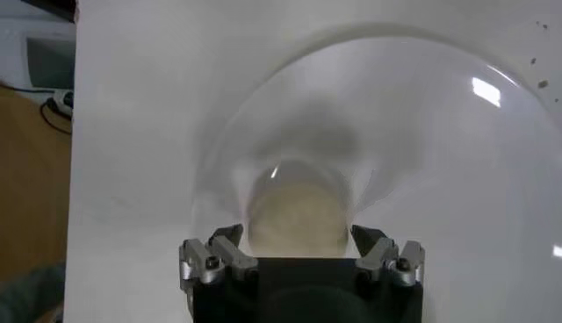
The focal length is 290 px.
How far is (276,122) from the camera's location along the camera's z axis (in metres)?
0.23

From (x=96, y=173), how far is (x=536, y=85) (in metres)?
0.39

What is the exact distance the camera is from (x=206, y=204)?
0.767 feet

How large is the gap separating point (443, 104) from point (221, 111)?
186 mm

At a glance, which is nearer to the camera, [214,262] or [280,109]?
[214,262]

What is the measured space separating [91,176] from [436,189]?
11.85 inches

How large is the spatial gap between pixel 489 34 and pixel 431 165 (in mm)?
122

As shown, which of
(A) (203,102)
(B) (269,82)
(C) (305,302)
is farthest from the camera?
(A) (203,102)

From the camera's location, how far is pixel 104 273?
254mm

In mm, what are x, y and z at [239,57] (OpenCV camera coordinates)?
(-39, -90, 246)

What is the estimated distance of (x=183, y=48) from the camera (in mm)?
245

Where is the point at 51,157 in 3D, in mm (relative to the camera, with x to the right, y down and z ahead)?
(-737, -17, 901)

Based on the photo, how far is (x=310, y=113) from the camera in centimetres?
23.7

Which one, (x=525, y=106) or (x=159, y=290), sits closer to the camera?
(x=525, y=106)

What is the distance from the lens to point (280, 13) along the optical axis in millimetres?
244

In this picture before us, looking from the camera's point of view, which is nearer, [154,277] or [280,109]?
[280,109]

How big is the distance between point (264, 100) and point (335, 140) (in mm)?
68

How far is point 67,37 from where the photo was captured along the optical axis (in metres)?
0.74

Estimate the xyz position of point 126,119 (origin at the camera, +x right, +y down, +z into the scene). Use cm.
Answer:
(-13.6, -3.7, 24.8)

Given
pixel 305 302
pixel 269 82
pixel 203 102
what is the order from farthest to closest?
pixel 203 102, pixel 269 82, pixel 305 302

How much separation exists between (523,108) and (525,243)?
0.377 ft

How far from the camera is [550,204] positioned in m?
0.24

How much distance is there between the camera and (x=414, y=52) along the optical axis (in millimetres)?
227
